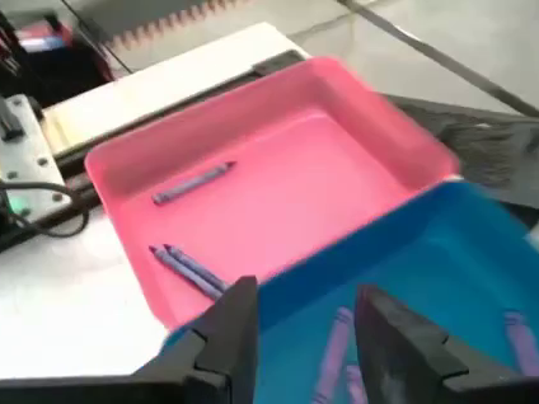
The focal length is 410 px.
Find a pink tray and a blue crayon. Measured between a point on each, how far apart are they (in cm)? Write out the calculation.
Pink tray: pixel (337, 159), depth ≈ 41.0 cm
Blue crayon: pixel (177, 253), depth ≈ 35.2 cm
Offset across the image ≈ 17.2 cm
Depth offset = 41.0 - 35.2 = 5.8 cm
Distance = √(offset across the image² + depth offset²) = √(17.2² + 5.8²) = 18.2 cm
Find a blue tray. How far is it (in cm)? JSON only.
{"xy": [445, 253], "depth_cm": 34.6}
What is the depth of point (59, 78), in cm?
141.9
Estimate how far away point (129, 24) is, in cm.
216.8
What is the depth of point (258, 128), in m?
0.424
